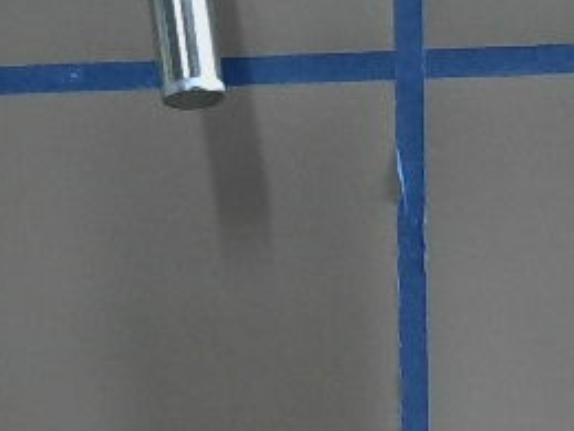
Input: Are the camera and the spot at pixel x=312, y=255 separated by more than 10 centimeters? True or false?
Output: True
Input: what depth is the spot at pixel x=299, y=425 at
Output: 35.0 centimeters
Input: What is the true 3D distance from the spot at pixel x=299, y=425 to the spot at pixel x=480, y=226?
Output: 9.2 centimeters
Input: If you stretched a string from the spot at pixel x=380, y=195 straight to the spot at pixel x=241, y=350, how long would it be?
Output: 7.2 centimeters
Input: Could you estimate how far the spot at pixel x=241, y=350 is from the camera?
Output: 35.6 centimeters
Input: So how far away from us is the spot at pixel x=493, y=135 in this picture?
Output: 33.9 centimeters
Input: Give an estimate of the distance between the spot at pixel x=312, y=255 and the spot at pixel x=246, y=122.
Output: 5.1 centimeters
